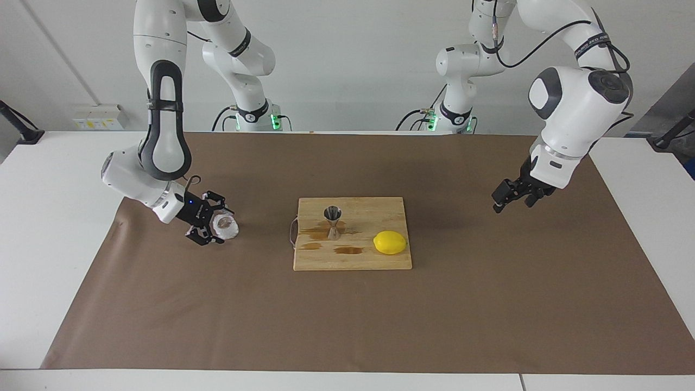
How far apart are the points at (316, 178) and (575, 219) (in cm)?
83.4
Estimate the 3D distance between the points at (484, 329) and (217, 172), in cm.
93.8
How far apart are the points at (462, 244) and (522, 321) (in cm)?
24.5
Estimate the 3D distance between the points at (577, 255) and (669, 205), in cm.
41.8
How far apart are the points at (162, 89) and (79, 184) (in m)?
0.644
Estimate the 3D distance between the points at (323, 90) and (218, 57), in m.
0.802
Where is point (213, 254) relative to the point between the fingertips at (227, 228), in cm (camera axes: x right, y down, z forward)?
-2.9, 7.3, -3.2
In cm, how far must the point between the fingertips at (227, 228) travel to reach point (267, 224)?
11.5
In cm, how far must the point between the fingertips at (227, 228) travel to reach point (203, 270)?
13.3
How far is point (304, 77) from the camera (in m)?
1.767
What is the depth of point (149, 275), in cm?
91.7
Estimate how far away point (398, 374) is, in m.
0.779
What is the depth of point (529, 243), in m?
0.990
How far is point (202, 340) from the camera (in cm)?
82.0
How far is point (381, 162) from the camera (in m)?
1.170
